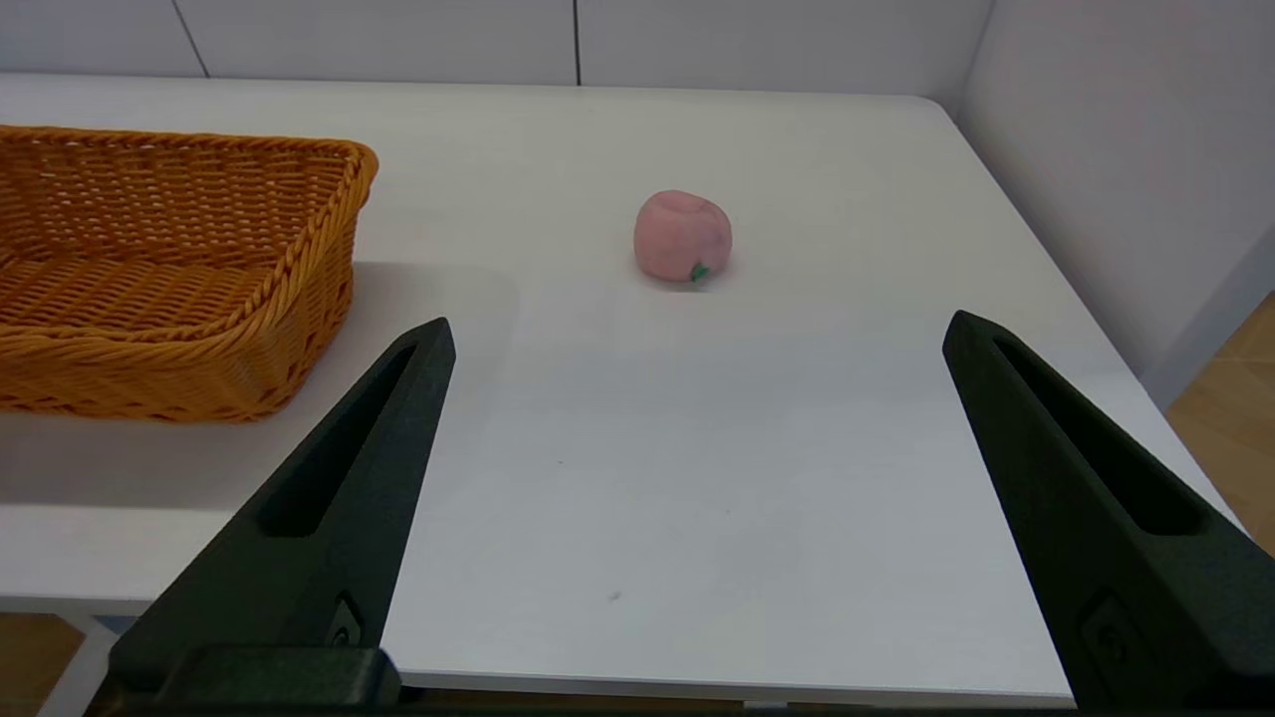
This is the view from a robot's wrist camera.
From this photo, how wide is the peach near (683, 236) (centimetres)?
The peach near (683, 236): about 6 centimetres.
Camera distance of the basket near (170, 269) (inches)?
16 inches from the camera.
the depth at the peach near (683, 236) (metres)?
The depth is 0.39 metres.
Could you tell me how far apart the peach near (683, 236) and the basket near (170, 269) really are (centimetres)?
approx 33 centimetres
